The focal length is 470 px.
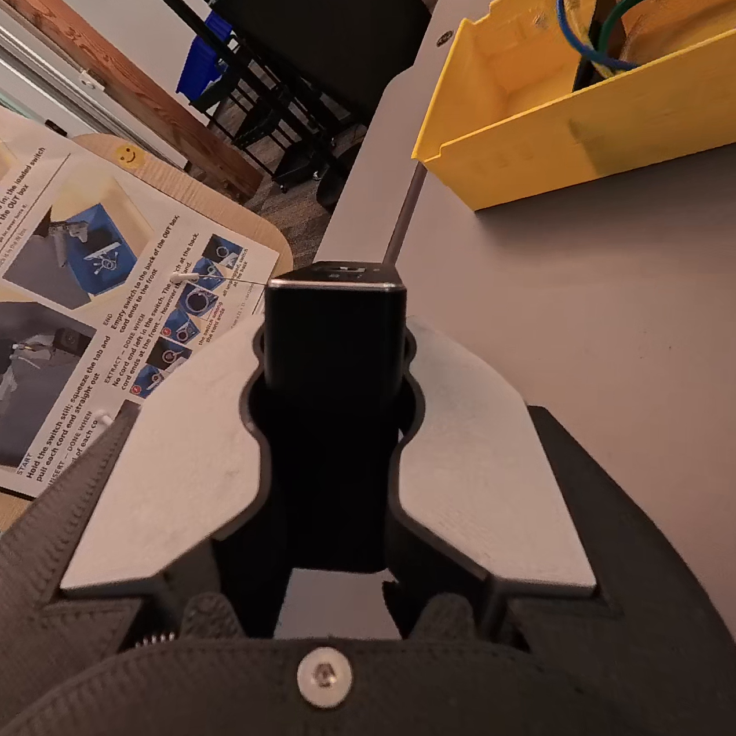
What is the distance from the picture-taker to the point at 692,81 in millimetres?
330

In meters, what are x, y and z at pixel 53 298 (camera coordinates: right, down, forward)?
(-0.263, -0.059, 0.368)

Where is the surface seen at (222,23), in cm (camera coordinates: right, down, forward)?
(-67.1, -156.6, 201.4)

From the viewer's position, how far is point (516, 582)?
0.214 ft

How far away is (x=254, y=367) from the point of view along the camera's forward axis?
10.3cm

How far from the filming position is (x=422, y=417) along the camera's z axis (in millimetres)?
92

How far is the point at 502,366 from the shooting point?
41.4cm

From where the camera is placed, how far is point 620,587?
0.07 meters

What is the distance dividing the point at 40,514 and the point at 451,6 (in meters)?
1.10

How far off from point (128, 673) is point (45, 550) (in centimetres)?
2.6

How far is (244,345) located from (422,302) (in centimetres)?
42.0

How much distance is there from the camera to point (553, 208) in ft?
1.50

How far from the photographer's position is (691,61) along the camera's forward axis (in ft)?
1.04

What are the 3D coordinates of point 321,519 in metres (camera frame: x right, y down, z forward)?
(-0.011, 0.033, 0.102)

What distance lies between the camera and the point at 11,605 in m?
0.06
